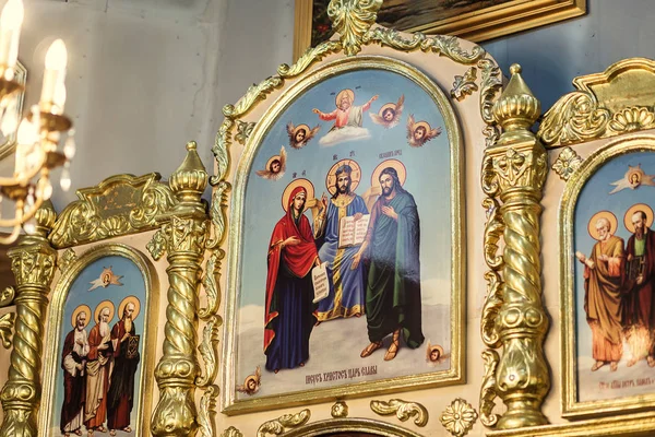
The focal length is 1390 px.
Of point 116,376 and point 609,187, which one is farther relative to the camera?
point 116,376

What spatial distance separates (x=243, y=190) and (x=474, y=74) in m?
1.67

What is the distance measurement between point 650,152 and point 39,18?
4.98m

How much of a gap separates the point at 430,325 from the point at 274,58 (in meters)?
2.85

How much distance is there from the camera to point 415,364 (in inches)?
298

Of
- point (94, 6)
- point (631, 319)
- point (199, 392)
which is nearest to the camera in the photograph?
point (631, 319)

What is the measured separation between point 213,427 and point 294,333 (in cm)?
75

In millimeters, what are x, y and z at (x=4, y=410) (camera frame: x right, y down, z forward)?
(-2099, 1247, 9031)

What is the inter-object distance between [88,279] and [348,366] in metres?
2.24

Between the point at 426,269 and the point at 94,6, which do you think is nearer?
the point at 426,269

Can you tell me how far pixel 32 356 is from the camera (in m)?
9.09

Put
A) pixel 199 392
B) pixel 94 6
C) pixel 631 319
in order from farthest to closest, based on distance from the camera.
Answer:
pixel 94 6 > pixel 199 392 > pixel 631 319

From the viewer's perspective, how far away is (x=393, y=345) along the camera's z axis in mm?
7668

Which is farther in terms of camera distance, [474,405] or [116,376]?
[116,376]

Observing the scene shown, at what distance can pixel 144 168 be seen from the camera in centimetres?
976

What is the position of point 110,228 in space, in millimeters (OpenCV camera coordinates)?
(-1438, 69, 9211)

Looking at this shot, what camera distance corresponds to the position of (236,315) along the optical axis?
8367 millimetres

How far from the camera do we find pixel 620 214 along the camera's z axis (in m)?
7.27

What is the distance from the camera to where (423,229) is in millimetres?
7809

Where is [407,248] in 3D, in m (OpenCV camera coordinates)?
(0.45, 0.17, 7.83)

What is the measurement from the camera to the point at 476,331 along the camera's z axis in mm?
7465

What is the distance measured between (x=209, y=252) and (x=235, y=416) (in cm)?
109

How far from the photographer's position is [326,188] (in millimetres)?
8312
